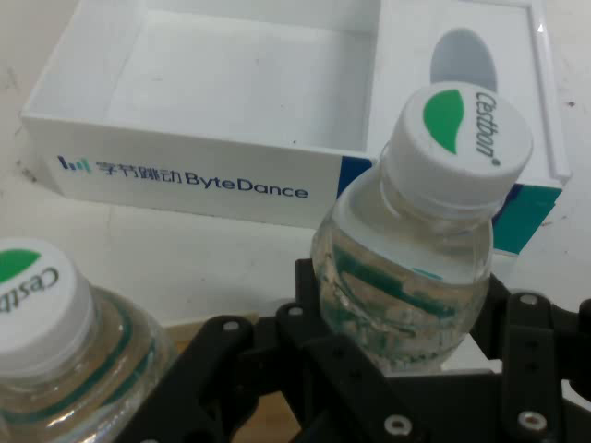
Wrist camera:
Question: For this image, determine the depth of the spot at column 17, row 428. Reply in plain English.
Answer: The spot at column 17, row 428 sits about 0.150 metres away.

Question: Determine the distance from the spot at column 329, row 65 to the spot at column 425, row 248. Reply in plain English.
Answer: Just about 0.326 metres.

Question: Which is closest to the camera between the spot at column 112, row 395 and the spot at column 123, row 134? Reply in plain English.
Answer: The closer one is the spot at column 112, row 395.

